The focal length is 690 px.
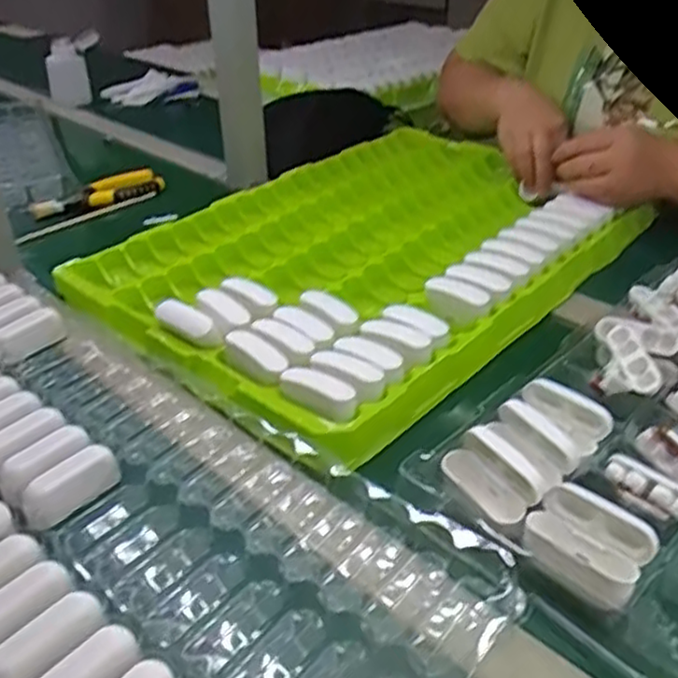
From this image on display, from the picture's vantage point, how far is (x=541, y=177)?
2.652 feet

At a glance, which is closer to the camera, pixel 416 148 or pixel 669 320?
pixel 669 320

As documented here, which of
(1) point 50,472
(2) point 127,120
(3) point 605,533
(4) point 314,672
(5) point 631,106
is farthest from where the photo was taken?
(2) point 127,120

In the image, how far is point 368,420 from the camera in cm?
49.6

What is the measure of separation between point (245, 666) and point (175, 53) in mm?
1850

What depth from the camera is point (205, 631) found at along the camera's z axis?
0.38 metres

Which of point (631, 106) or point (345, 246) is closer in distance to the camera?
point (345, 246)

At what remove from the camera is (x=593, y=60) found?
840 millimetres

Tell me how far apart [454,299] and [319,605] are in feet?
1.01

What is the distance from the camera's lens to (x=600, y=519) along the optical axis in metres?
0.40

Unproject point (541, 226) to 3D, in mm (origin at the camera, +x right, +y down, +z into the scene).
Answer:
(205, -114, 704)

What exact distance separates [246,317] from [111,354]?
115 millimetres

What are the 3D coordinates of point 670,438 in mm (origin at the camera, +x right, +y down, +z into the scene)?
(227, 68, 474)

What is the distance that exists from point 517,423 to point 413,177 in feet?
1.56

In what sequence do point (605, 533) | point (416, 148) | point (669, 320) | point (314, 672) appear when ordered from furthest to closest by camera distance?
1. point (416, 148)
2. point (669, 320)
3. point (605, 533)
4. point (314, 672)

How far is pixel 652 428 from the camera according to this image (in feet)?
1.64

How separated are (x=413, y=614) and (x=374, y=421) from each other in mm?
146

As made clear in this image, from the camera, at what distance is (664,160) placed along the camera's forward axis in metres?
0.72

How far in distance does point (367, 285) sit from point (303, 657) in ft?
1.23

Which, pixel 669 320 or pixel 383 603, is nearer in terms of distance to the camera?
pixel 383 603

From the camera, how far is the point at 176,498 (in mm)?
459

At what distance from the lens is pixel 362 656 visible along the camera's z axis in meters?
0.37

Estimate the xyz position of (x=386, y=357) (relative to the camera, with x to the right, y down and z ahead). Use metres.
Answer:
(0.037, 0.014, 0.543)
